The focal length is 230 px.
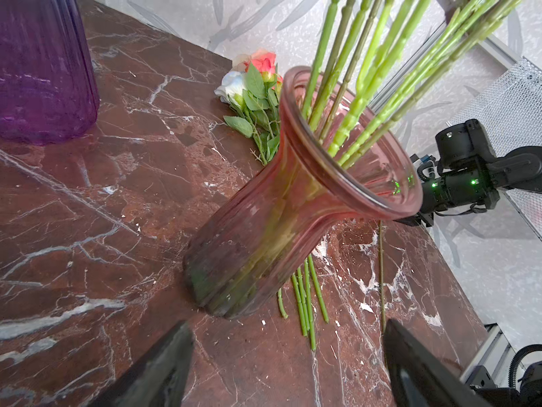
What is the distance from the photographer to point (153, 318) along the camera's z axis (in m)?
0.222

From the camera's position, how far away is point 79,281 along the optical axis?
0.692 ft

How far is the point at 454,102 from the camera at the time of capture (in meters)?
0.651

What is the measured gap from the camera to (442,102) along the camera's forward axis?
0.675m

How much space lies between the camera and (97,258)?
22.6cm

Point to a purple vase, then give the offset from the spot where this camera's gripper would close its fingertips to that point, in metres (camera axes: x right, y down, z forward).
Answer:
(27, 70), offset (-0.203, -0.151, 0.106)

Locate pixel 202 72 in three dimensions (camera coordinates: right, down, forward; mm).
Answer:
(-134, -243, 462)

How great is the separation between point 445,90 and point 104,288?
0.920 meters

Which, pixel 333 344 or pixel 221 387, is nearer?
pixel 221 387

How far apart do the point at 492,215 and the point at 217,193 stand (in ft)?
2.355

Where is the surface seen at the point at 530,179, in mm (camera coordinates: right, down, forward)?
(360, -31, 288)

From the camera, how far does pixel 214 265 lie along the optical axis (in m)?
0.201

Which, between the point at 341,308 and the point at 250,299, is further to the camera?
the point at 341,308

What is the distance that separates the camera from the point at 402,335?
0.255 ft

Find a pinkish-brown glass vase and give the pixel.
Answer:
[280, 218]

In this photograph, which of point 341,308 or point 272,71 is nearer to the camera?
point 341,308

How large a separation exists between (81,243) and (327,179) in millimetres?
242

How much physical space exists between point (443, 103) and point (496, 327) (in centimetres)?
60.9

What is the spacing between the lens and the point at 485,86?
59.1cm
